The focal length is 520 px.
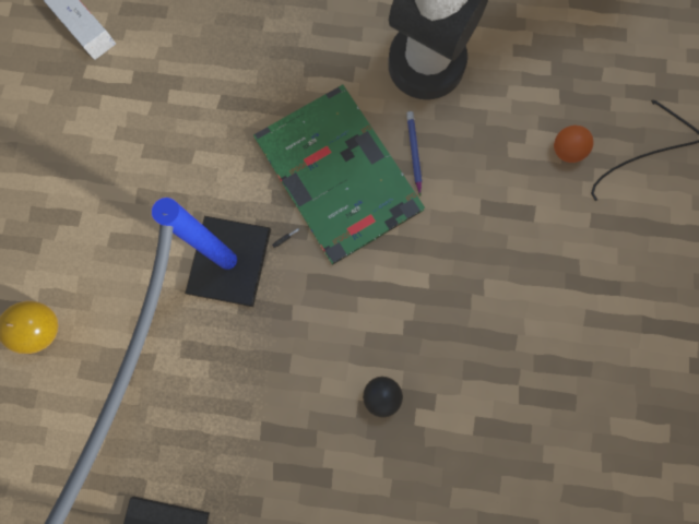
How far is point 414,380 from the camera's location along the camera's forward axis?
766mm

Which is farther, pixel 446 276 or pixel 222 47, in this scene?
pixel 222 47

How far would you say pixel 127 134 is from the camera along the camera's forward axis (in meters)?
0.852

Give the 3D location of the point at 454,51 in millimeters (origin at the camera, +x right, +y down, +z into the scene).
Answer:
(146, -291, 718)

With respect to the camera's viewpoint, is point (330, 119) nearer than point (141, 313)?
No

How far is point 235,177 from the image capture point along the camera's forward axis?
2.735 feet

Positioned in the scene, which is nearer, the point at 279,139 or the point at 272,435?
the point at 272,435

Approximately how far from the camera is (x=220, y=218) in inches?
31.73

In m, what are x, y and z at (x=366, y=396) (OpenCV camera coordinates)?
(0.023, 0.187, 0.720)

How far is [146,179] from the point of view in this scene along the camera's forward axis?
83.6cm

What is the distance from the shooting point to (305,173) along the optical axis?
0.817m

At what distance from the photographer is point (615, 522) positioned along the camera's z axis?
2.373 feet

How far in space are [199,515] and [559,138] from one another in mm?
762

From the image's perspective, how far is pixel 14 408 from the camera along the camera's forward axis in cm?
77.0

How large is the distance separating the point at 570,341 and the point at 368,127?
17.78 inches

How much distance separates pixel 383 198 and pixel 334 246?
0.108 meters

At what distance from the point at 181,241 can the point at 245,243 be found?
0.344 feet

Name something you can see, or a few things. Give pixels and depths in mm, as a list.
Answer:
- marker (414, 151): 824 mm
- book (339, 174): 816 mm
- ball (382, 396): 707 mm
